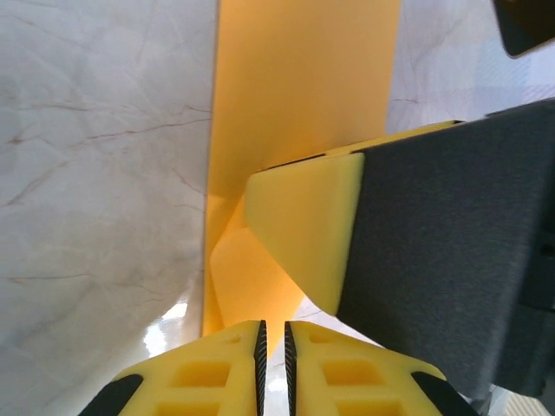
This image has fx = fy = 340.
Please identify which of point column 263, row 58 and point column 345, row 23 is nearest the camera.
That would be point column 263, row 58.
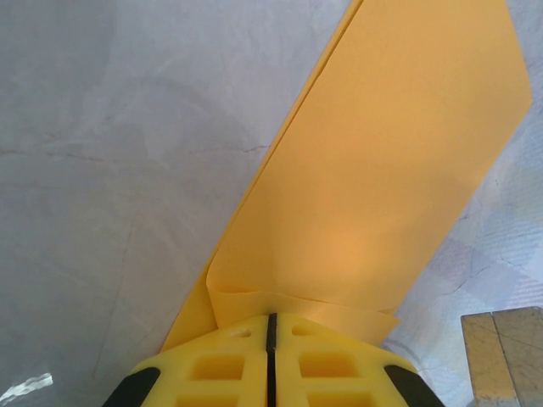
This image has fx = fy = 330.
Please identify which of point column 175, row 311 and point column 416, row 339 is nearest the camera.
That would be point column 175, row 311.
